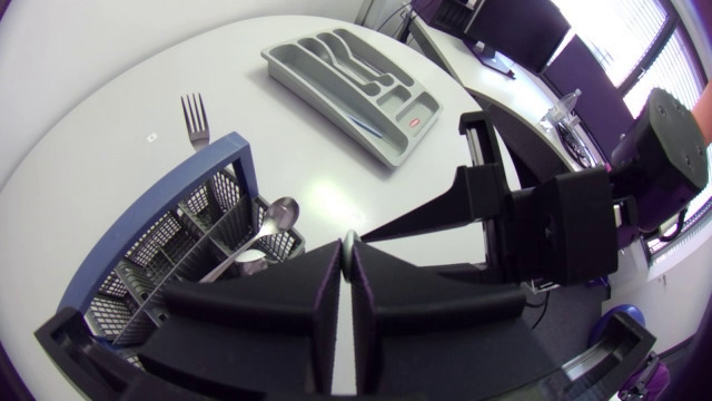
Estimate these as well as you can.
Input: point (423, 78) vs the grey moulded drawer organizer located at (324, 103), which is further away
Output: point (423, 78)
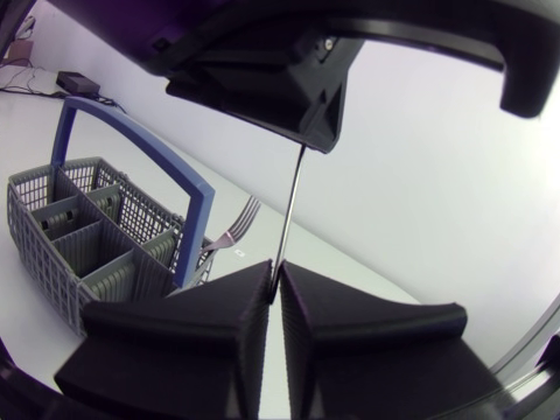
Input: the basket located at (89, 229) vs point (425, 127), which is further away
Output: point (425, 127)
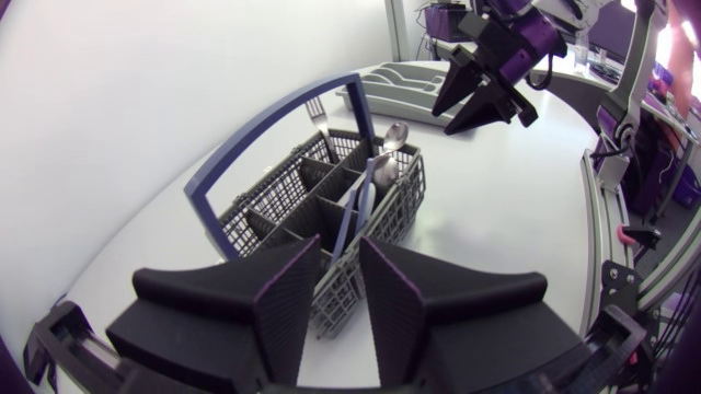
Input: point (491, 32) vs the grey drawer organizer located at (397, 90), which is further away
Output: grey drawer organizer located at (397, 90)
